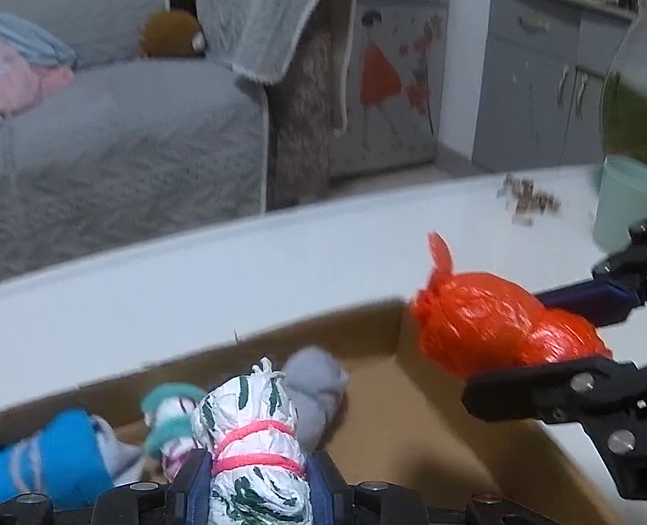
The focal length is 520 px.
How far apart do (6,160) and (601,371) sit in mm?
1069

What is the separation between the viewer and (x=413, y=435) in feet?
0.902

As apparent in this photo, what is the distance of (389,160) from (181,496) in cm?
162.5

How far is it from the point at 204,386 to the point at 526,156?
4.592ft

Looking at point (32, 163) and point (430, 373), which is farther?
point (32, 163)

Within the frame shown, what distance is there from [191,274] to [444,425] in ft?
0.741

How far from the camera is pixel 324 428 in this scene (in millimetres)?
248

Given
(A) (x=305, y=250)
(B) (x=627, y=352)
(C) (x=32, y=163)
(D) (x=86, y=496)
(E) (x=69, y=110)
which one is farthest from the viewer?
(E) (x=69, y=110)

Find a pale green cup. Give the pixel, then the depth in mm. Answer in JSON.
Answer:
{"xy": [630, 200], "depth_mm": 431}

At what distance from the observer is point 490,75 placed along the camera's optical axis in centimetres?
145.9

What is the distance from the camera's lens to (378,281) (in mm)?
404

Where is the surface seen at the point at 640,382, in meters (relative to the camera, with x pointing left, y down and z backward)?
(-0.083, 0.027, -0.114)

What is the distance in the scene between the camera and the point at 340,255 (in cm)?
43.2

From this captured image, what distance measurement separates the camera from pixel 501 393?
0.502 feet

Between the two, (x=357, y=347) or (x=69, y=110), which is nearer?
(x=357, y=347)

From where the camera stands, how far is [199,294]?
0.378 metres

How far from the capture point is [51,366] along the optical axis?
309mm

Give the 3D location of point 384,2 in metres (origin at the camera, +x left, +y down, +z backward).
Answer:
(-0.191, -0.761, -1.377)

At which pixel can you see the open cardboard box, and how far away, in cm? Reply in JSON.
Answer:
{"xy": [432, 430], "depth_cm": 28.0}
